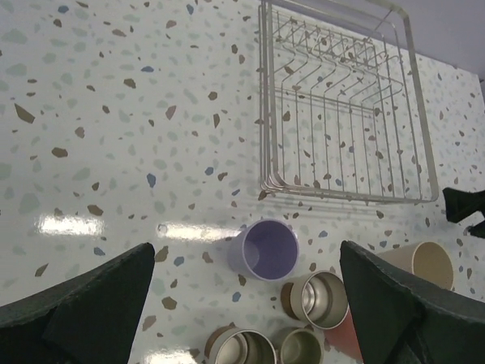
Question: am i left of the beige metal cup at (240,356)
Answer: No

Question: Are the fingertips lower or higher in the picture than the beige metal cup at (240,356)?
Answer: Higher

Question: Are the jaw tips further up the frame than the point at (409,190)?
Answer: No

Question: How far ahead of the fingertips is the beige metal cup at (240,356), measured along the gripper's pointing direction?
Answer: About 4.3 centimetres

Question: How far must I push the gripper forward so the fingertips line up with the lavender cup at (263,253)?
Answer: About 17.3 centimetres

